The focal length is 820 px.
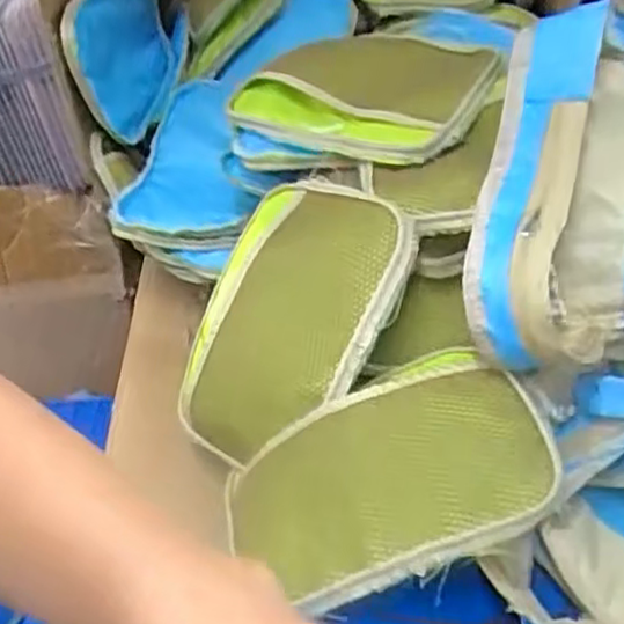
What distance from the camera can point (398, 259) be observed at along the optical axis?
0.504m

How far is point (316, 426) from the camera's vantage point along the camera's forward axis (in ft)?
1.633

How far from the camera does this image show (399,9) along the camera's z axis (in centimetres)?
75.5

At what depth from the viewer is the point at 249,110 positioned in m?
0.599

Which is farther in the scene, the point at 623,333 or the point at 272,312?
the point at 272,312

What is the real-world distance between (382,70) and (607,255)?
0.217 m

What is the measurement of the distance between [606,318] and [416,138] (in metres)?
0.171

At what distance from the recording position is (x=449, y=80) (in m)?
0.589

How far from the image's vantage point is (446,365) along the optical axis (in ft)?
1.649

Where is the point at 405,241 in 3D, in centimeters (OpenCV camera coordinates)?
(5.8, -4.4, 50.7)

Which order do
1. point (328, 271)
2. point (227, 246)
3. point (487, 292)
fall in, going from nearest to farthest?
point (487, 292)
point (328, 271)
point (227, 246)

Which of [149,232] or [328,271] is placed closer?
[328,271]

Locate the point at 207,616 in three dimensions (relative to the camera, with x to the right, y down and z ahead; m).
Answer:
(-0.033, 0.095, 0.260)

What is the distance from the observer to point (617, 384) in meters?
0.470

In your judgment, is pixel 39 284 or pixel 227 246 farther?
pixel 39 284

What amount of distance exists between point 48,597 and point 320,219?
31.3 centimetres

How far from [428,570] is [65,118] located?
675 millimetres

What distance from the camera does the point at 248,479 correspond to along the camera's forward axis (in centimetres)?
51.9

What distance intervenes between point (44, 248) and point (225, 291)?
52.9cm

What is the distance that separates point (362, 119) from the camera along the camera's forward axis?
58.0cm

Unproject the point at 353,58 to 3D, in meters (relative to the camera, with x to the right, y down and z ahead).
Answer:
(0.031, -0.191, 0.614)

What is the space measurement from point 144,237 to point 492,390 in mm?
318

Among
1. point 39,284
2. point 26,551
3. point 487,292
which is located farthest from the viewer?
point 39,284
